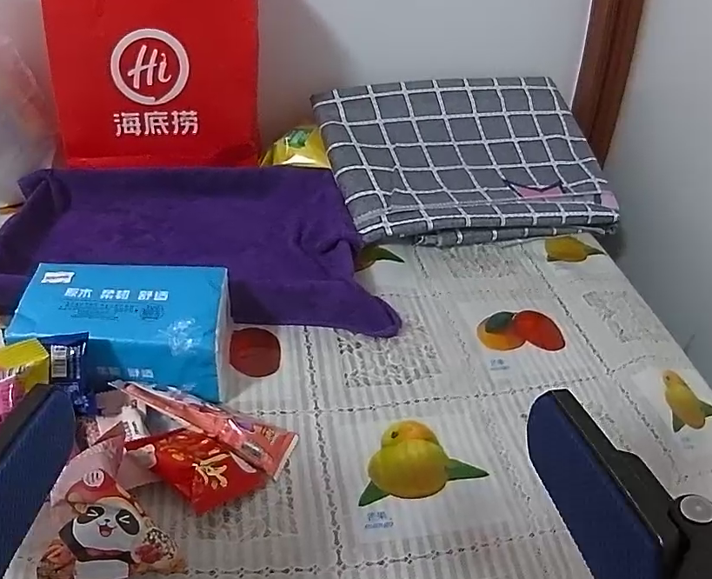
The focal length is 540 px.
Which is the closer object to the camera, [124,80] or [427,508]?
[427,508]

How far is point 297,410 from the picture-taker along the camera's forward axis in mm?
369

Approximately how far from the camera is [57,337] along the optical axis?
30.1 centimetres

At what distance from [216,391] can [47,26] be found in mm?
408

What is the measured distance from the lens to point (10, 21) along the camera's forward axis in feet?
1.626

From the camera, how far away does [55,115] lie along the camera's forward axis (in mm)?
550

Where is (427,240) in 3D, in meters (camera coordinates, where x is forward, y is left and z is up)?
(0.535, -0.072, 0.049)

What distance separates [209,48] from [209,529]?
0.437m

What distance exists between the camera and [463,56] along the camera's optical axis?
64.7cm

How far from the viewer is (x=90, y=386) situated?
13.37 inches

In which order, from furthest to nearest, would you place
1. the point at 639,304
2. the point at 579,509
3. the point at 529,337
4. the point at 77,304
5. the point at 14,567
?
the point at 639,304
the point at 529,337
the point at 77,304
the point at 14,567
the point at 579,509

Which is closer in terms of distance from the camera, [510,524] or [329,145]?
[510,524]

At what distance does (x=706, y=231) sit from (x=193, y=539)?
24.66 inches

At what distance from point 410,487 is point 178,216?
36.8 cm

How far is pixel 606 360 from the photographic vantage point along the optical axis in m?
0.424

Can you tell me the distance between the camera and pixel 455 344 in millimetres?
430

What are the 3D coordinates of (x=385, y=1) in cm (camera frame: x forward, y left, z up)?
(58.6, -4.3, 34.8)

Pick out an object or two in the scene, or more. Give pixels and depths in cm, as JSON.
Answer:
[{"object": "purple towel", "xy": [188, 229], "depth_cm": 52.1}, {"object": "folded checked cloth", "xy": [455, 157], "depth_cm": 60.8}, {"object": "red paper bag", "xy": [151, 59], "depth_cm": 47.9}, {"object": "panda packet", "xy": [105, 535], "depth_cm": 23.0}, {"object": "red packet", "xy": [209, 467], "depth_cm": 29.3}, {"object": "blue tissue pack", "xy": [126, 318], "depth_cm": 33.5}]
